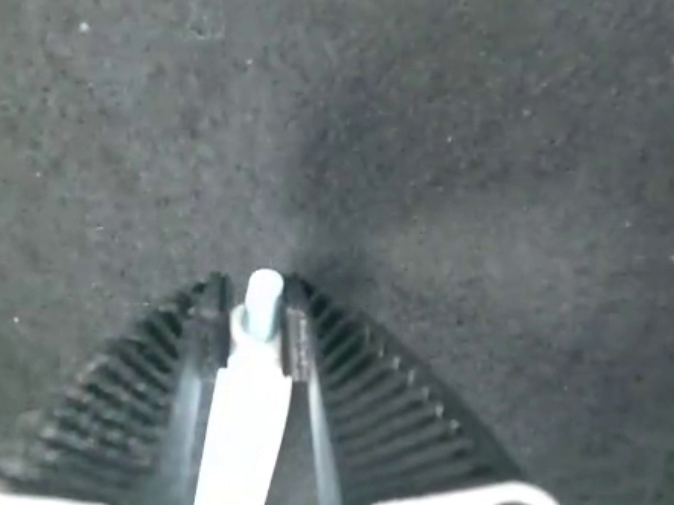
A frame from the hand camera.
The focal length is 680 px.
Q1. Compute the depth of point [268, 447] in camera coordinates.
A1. The camera is 14.8 cm from point [268, 447].

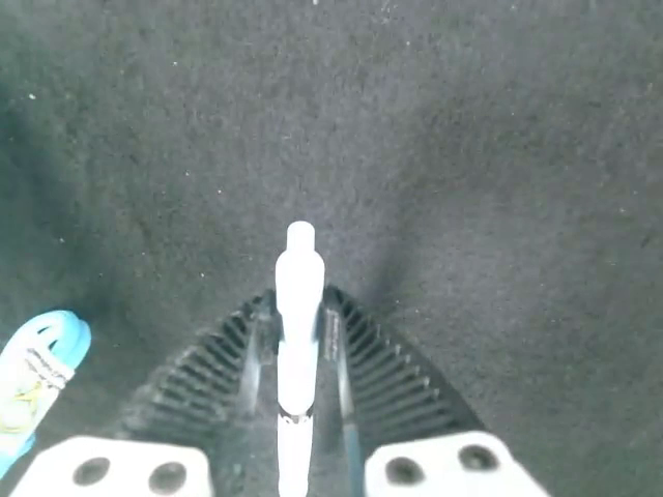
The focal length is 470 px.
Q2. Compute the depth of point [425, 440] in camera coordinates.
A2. The camera is 8.0 cm from point [425, 440].

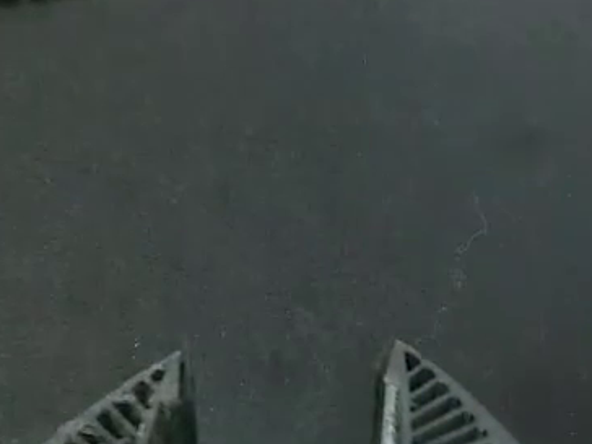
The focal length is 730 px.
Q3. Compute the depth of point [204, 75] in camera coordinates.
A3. The camera is 30.4 cm from point [204, 75].

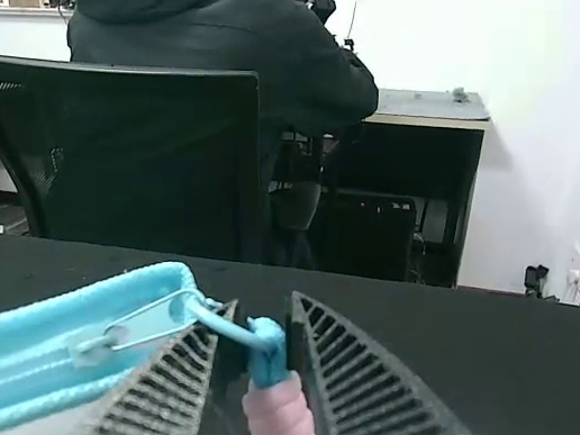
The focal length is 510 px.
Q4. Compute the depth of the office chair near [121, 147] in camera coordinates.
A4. The camera is 72.5 cm from the office chair near [121, 147].

